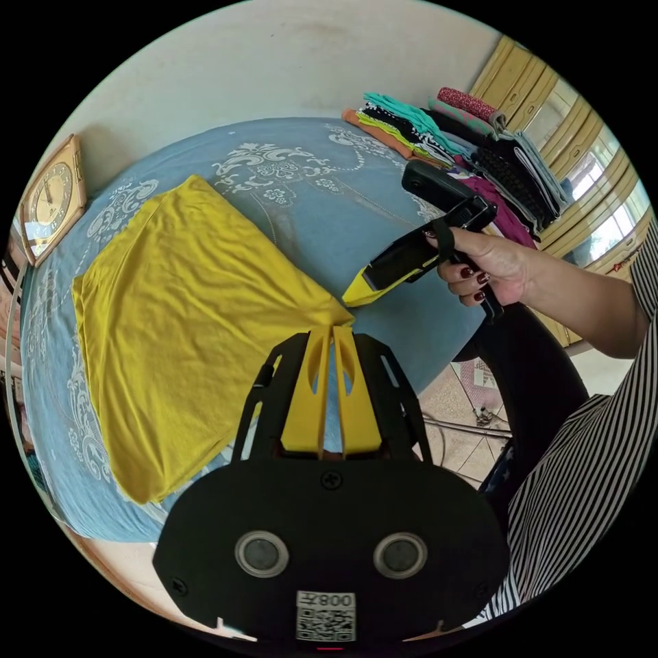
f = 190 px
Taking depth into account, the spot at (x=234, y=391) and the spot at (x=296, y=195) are 0.401 m apart.
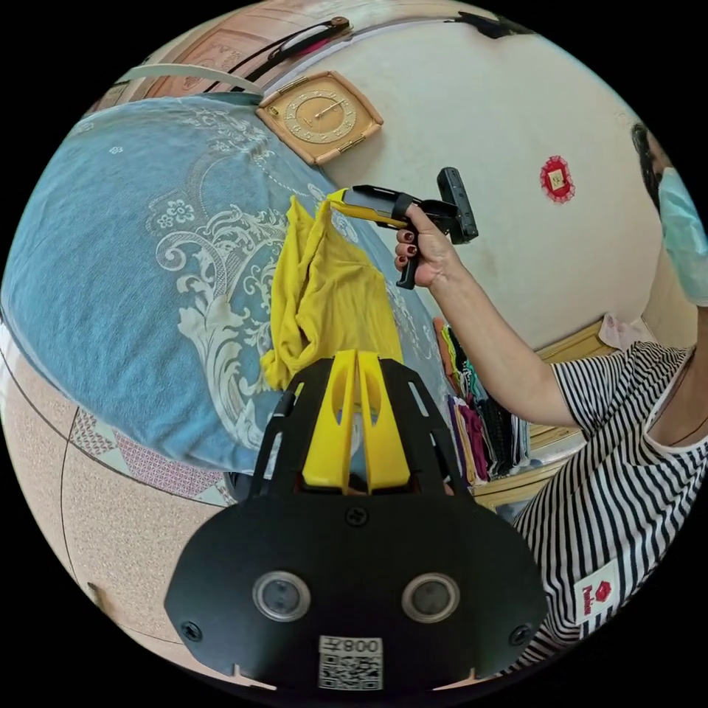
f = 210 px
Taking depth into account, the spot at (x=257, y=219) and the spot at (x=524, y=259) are 1.632 m apart.
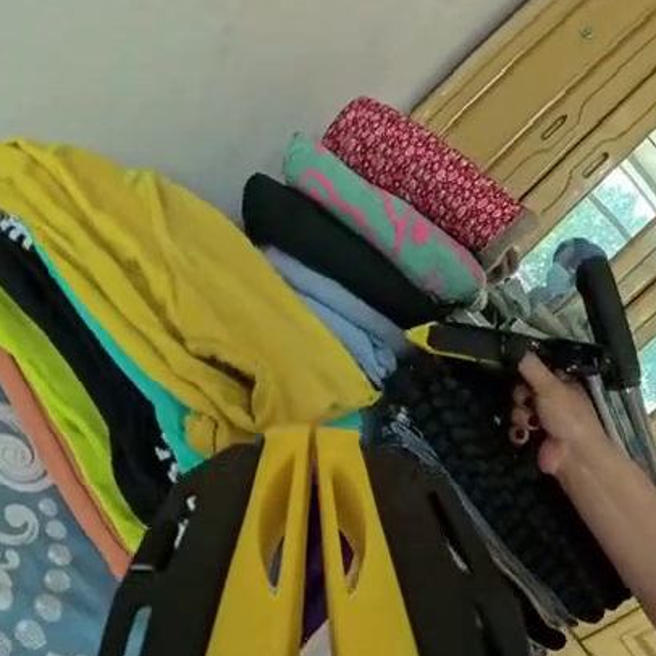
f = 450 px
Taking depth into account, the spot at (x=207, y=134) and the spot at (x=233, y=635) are 0.986 m apart.
